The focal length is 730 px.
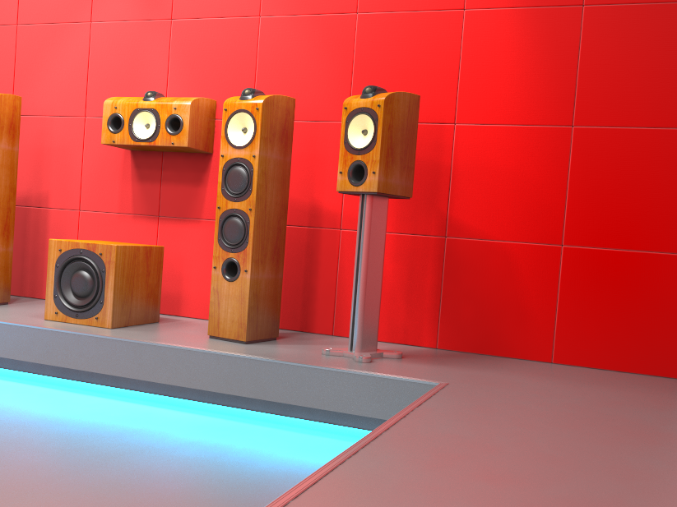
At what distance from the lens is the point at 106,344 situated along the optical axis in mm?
2912

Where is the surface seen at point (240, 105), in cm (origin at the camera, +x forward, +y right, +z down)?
(300, -40, -60)

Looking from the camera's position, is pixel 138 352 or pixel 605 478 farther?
pixel 138 352

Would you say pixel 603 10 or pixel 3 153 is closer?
pixel 603 10

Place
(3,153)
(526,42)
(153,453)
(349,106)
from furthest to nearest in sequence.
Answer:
(3,153) > (526,42) > (349,106) > (153,453)

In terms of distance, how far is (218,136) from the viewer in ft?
11.9

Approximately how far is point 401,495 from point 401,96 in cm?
181

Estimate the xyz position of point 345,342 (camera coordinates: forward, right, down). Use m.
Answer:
(3.24, 0.03, 0.40)

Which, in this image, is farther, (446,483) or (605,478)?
(605,478)

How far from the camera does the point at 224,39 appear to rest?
3633mm

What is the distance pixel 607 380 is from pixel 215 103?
7.29ft

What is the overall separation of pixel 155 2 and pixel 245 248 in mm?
1596

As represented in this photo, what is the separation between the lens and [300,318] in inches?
137

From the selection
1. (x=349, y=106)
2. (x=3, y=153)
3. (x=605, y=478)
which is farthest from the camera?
(x=3, y=153)

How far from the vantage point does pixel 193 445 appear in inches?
93.6

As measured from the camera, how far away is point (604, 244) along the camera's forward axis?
299cm

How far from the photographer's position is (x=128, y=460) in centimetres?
219

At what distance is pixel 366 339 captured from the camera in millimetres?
2859

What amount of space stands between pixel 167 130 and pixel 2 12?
1468mm

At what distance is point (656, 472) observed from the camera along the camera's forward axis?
158cm

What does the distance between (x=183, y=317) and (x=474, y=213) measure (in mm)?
1550

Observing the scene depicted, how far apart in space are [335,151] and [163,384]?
4.27 ft

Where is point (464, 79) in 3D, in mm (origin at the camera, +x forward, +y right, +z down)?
(3200, 552, -764)
